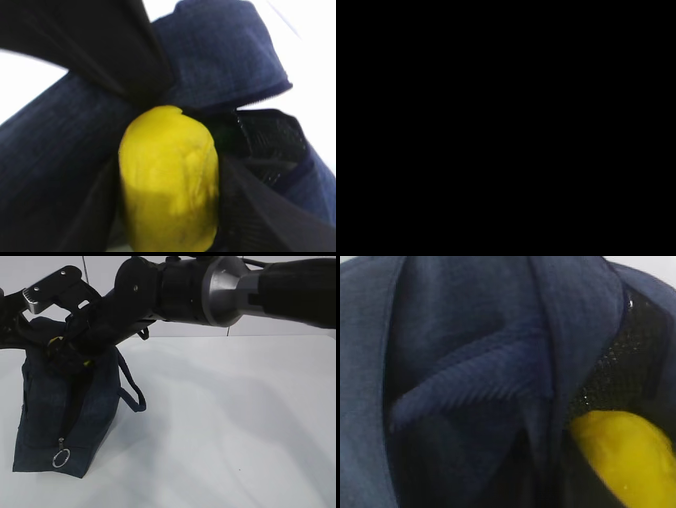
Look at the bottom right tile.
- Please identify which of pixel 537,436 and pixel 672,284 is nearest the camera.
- Out of pixel 537,436 and pixel 672,284, closest to the camera is pixel 537,436.
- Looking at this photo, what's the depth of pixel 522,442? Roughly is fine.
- Pixel 522,442 has a depth from the camera of 107 millimetres.
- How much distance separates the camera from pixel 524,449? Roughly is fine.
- Pixel 524,449 lies at roughly 103 millimetres from the camera.
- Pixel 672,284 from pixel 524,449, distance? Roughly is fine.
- The distance from pixel 672,284 to pixel 524,449 is 375 millimetres.
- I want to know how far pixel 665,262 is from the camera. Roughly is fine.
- The estimated depth of pixel 665,262 from the camera is 407 millimetres.
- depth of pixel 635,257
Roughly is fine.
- Seen from the camera, pixel 635,257 lies at a depth of 389 millimetres.
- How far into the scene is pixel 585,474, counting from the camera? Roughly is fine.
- The range from the camera to pixel 585,474 is 90 millimetres.
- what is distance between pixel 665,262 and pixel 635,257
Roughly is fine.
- As the crow flies, pixel 665,262 to pixel 635,257 is 43 millimetres.
